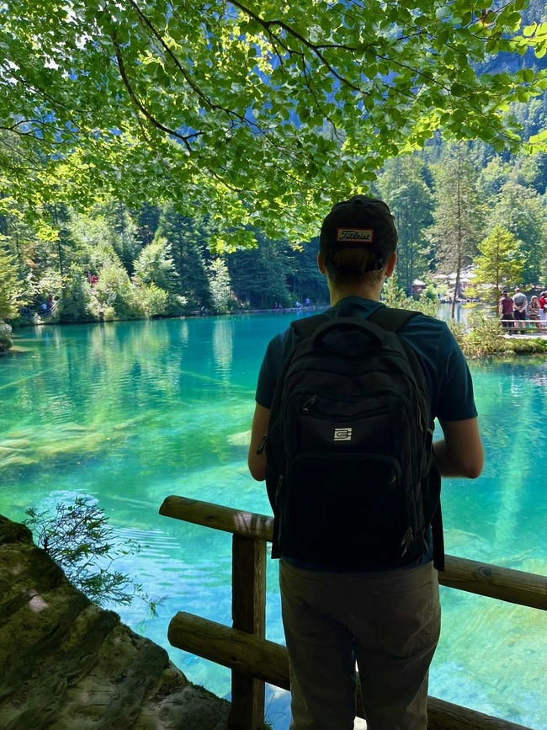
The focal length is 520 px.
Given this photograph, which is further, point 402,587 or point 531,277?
point 531,277

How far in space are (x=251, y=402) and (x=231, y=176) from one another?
11.2 m

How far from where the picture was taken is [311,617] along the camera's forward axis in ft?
3.92

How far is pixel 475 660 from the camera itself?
4898mm

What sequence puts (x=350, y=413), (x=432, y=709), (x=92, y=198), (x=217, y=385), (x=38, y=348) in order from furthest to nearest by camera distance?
1. (x=38, y=348)
2. (x=217, y=385)
3. (x=92, y=198)
4. (x=432, y=709)
5. (x=350, y=413)

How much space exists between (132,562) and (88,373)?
14.2m

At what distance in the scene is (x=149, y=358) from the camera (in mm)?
23156

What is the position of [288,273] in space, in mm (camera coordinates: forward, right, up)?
(61031, 1745, 10869)

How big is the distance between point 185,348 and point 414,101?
80.0 ft

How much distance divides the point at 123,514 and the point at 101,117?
529 centimetres

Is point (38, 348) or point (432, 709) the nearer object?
point (432, 709)

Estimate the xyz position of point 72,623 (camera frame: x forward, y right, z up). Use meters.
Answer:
(2.52, -0.98, -1.26)

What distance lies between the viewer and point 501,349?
800 inches

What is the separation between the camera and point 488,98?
112 inches

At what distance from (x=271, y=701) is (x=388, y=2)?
468 centimetres

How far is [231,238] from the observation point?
4.71 meters

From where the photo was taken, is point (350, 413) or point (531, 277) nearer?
point (350, 413)

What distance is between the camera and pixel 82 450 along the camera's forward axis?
10453 mm

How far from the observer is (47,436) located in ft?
37.3

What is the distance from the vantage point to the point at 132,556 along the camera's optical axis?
6.39 meters

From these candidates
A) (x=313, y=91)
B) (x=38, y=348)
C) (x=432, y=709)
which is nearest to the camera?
(x=432, y=709)

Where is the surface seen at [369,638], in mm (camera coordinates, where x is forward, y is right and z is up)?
(1138, 213, -604)

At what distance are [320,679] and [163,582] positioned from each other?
204 inches
